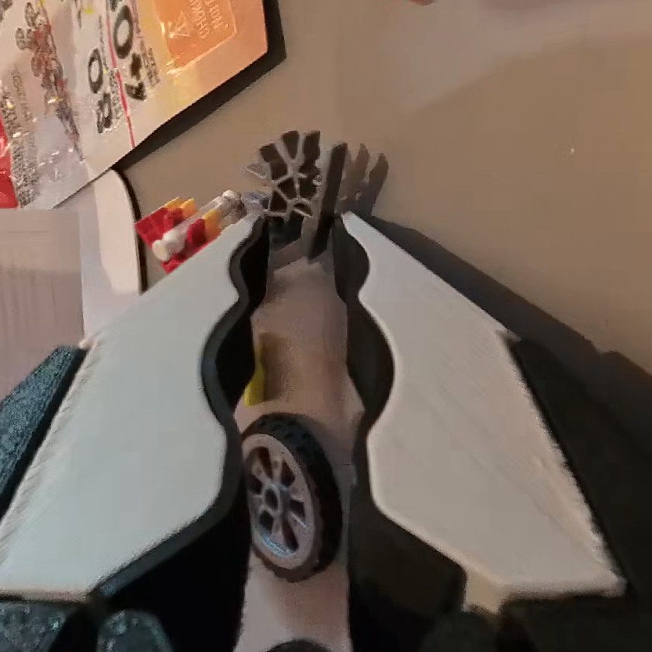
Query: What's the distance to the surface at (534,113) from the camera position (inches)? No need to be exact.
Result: The camera is 4 inches from the surface at (534,113).
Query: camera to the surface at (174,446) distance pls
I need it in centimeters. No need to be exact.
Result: Estimated at 8 centimeters.
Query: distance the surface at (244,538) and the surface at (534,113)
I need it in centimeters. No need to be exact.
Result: About 9 centimeters, straight-line.
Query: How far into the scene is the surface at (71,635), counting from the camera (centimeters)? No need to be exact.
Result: 6 centimeters.
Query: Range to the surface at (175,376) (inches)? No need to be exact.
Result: Depth: 3 inches.
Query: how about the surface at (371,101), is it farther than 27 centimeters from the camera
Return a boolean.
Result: false
